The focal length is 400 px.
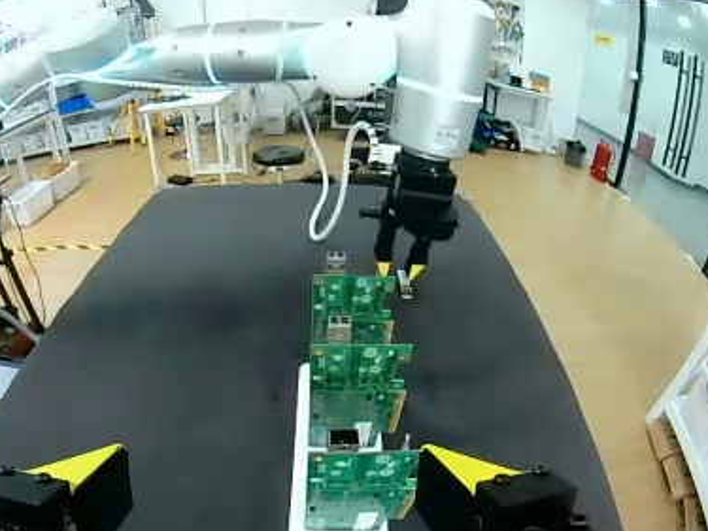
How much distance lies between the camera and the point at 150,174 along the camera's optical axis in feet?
9.436

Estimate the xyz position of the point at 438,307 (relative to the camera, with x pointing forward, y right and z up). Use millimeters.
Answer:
(521, 114, -53)

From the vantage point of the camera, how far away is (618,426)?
1.207 metres

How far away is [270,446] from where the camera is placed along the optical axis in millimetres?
328

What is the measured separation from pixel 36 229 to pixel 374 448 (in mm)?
2919

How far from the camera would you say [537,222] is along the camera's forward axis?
8.295 feet

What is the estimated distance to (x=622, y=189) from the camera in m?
3.537

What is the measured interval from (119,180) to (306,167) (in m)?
1.537

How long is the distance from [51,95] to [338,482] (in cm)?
497.9

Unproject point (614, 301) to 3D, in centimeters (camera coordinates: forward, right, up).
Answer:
(187.2, 146.3, -14.6)

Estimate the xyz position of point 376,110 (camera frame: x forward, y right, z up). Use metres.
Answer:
(3.377, 0.236, 1.380)

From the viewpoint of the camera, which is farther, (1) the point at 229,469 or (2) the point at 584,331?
(2) the point at 584,331

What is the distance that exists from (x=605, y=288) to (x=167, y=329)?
2.269m

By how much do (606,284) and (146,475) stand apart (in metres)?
2.404

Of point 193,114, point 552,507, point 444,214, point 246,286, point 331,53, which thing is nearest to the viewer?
point 552,507

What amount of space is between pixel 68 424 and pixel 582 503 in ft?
1.713

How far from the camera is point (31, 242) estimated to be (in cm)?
200.6

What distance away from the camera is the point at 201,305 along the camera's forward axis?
0.489 meters

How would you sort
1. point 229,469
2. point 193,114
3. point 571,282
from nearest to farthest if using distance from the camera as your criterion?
point 229,469 < point 571,282 < point 193,114

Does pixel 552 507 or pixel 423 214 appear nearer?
pixel 552 507

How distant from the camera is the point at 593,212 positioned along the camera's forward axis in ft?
9.321

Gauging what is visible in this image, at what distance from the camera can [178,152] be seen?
10.620ft

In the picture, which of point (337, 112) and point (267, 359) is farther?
point (337, 112)
